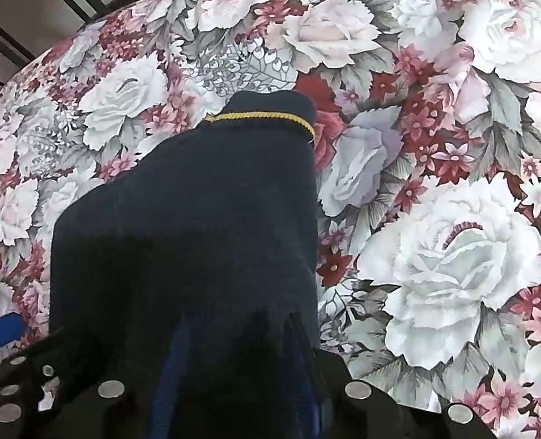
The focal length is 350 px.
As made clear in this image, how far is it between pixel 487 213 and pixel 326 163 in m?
0.098

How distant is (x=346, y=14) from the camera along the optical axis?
0.722ft

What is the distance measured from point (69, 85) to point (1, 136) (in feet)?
0.369

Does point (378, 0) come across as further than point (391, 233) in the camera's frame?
Yes

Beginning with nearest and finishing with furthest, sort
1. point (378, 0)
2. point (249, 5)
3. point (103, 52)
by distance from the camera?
point (378, 0)
point (249, 5)
point (103, 52)

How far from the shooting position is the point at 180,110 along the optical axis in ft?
0.843

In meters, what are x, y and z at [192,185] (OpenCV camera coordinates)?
(-0.038, -0.017, 0.170)

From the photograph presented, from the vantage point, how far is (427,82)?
0.189 metres

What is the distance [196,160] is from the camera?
17.6cm

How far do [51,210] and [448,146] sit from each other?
0.304 meters

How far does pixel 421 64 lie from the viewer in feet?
0.639

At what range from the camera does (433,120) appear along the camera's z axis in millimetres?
181

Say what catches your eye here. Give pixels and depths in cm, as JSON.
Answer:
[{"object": "navy garment", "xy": [199, 236], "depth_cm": 15.6}]

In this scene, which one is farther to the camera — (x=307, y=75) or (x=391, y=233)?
(x=307, y=75)

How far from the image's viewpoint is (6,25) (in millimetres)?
639

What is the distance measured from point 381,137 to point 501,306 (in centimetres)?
11.4

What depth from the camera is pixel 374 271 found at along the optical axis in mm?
178

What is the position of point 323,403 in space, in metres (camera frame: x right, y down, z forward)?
(0.014, 0.043, 0.074)
